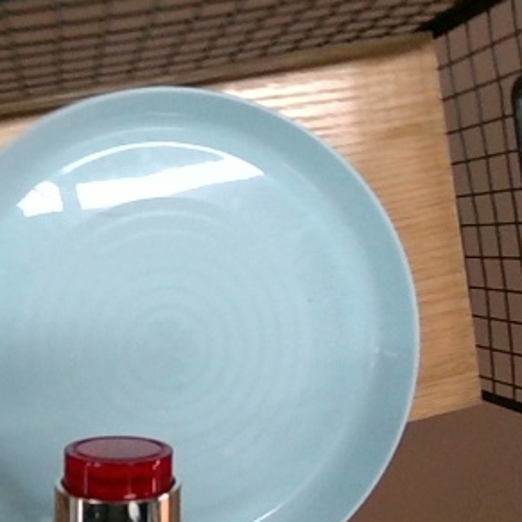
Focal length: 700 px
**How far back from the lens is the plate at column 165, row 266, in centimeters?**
25.5

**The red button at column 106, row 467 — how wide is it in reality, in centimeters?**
2.2

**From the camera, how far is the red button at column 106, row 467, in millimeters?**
143

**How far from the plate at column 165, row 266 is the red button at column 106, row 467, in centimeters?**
12.3

